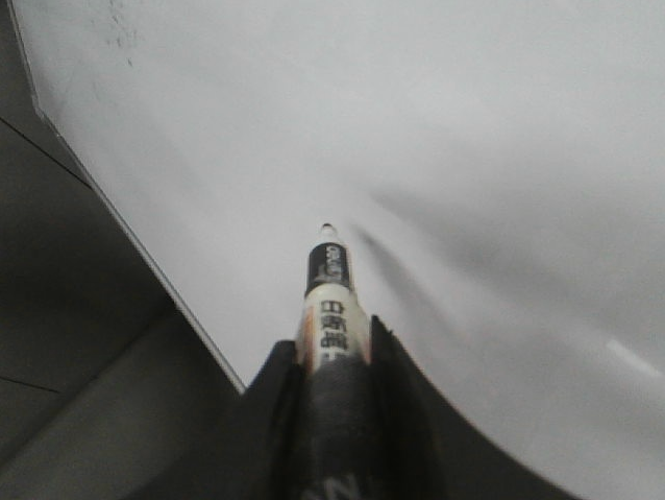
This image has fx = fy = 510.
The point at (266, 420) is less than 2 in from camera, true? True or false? false
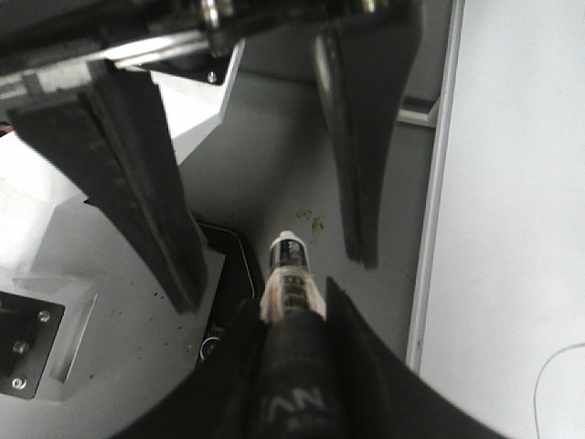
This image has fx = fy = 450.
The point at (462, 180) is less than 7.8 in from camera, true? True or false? false
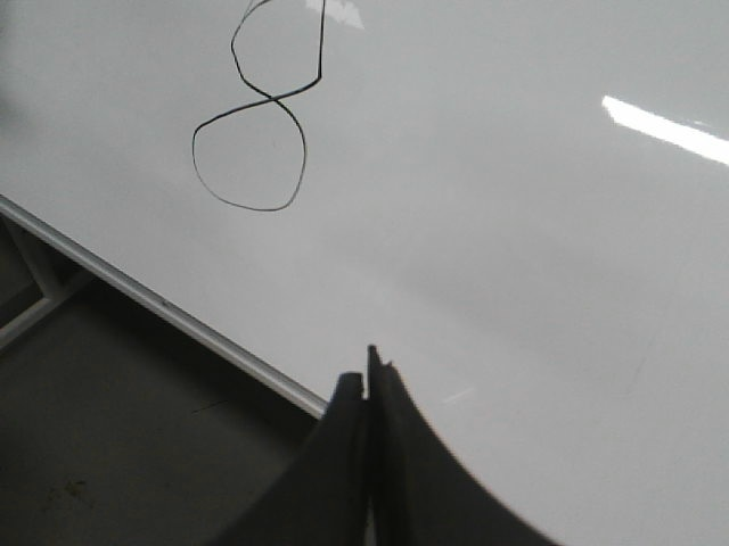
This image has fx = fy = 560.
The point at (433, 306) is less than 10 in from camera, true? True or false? false
